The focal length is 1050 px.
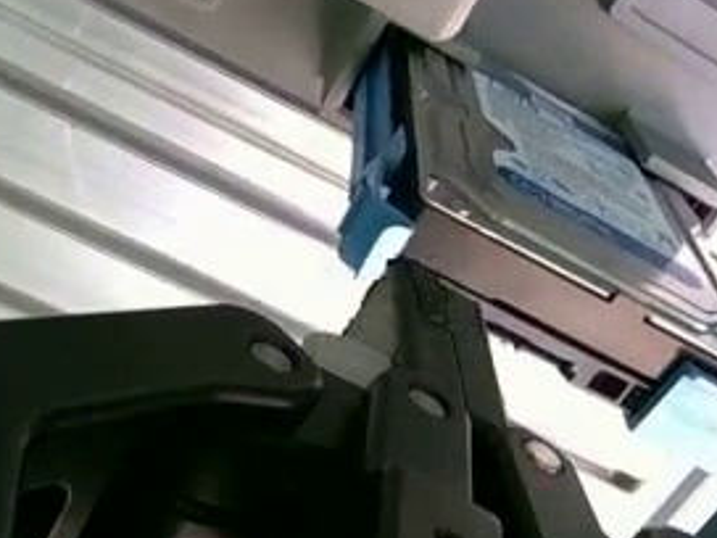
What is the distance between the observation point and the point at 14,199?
0.37 m

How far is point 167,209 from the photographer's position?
37.4cm

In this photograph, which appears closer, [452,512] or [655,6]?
[452,512]

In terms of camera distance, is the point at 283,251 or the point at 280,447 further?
the point at 283,251

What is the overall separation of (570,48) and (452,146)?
0.380 feet

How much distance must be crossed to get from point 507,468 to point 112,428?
4.9cm

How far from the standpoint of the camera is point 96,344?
0.344ft

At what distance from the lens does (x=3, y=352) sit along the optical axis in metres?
0.10

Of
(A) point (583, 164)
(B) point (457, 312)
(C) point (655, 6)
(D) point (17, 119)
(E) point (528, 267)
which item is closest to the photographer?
(B) point (457, 312)

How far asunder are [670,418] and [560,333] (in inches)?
1.23

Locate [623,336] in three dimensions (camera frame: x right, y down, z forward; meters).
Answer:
(0.055, 0.014, 0.219)

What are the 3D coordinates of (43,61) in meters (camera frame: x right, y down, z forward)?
(-0.104, -0.067, 0.351)

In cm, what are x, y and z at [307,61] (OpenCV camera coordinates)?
(-1.7, -6.6, 34.8)

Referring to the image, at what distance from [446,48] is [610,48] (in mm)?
65

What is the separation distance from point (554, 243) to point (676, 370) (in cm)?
3.7

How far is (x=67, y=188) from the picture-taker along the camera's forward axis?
1.216ft

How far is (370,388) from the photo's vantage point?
125 mm

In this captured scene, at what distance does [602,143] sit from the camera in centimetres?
32.3

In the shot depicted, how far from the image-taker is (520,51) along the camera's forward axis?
0.34 m

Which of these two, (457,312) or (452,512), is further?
(457,312)

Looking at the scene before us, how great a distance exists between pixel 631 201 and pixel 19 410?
21.9cm

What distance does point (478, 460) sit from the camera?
12.7 cm

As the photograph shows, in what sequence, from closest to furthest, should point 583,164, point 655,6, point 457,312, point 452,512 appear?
point 452,512 → point 457,312 → point 583,164 → point 655,6
